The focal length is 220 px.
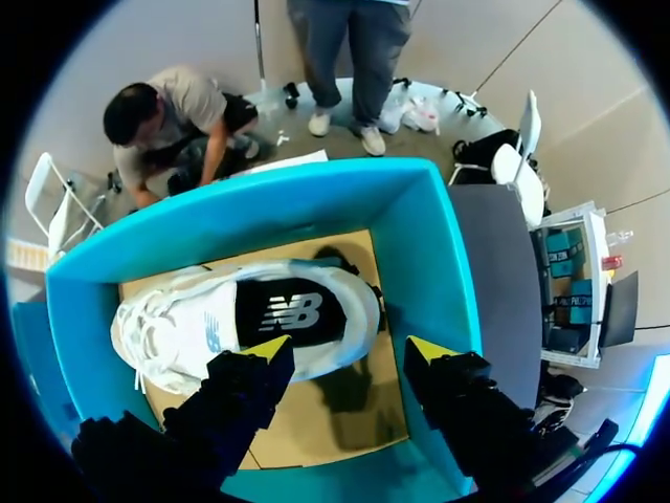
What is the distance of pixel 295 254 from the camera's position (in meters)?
0.227

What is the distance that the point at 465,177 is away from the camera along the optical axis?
1.209m

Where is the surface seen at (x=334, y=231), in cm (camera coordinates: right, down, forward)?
(-1.5, -2.7, 22.0)

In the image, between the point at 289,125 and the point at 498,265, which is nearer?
the point at 498,265

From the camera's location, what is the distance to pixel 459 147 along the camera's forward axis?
1.250 meters

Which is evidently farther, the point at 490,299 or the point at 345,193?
the point at 490,299

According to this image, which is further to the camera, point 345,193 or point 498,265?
point 498,265

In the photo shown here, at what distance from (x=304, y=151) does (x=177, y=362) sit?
117.4 cm

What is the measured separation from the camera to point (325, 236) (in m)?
0.233

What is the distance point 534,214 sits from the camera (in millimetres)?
783

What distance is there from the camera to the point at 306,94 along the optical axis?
1.105 m

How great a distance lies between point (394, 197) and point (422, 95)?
1521 millimetres

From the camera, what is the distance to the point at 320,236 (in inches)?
8.86

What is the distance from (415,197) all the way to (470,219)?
204 mm

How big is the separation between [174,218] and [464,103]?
2054mm

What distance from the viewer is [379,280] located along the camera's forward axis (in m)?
0.240

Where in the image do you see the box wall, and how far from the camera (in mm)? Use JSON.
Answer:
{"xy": [424, 263], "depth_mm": 144}

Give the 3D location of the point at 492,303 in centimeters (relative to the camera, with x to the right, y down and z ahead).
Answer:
(21.3, 6.8, 27.5)
